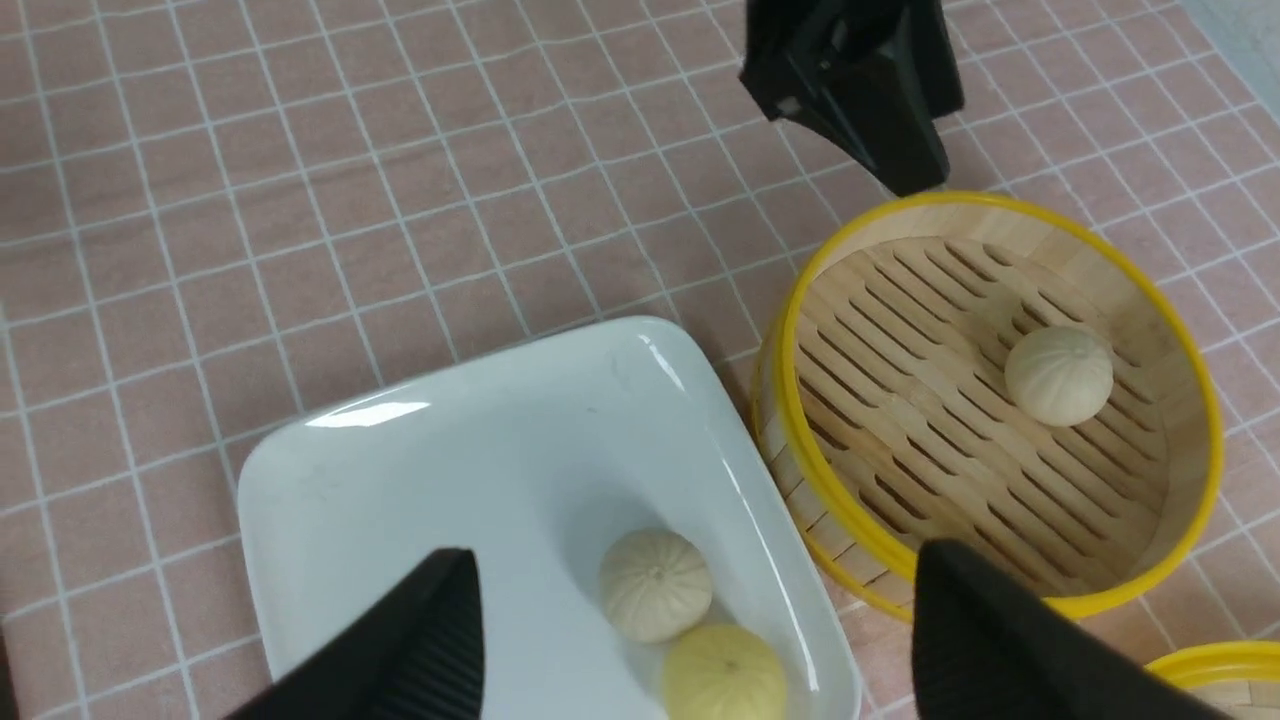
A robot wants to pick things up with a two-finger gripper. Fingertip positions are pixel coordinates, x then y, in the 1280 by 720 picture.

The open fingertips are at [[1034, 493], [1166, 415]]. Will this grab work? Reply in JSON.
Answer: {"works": false, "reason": "misses"}

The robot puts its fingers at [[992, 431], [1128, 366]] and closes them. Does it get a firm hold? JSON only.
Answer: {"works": true}

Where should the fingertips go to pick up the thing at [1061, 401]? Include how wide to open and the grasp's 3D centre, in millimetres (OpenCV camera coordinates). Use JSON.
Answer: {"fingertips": [[996, 335], [1106, 433]], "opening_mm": 73, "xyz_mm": [204, 3, 476]}

